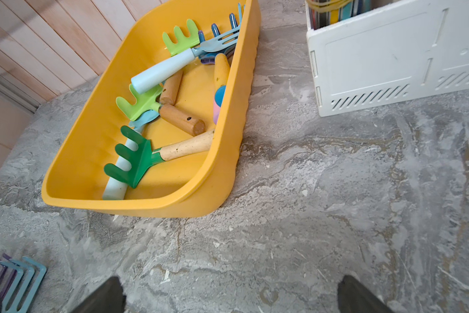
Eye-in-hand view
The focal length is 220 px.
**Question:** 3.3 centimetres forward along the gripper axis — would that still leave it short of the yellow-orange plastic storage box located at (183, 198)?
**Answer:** Yes

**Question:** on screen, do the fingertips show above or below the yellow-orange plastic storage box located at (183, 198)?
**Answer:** Below

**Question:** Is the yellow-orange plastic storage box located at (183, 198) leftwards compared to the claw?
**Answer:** Yes

